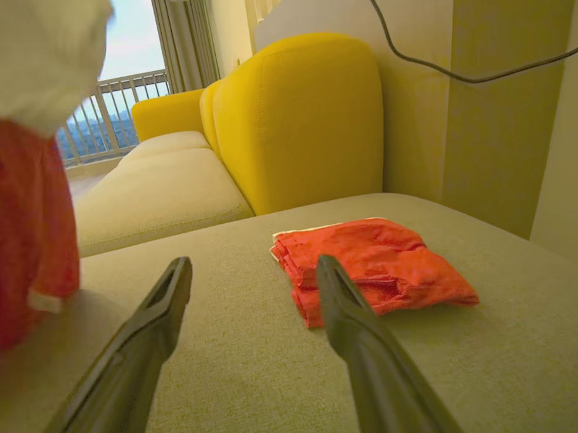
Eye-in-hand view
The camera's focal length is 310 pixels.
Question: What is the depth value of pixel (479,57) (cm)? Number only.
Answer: 54

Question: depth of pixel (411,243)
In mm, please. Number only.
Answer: 376

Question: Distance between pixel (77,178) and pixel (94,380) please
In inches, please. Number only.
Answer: 151

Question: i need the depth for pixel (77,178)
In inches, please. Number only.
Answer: 124

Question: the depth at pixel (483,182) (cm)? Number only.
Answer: 63

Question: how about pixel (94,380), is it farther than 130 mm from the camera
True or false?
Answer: false

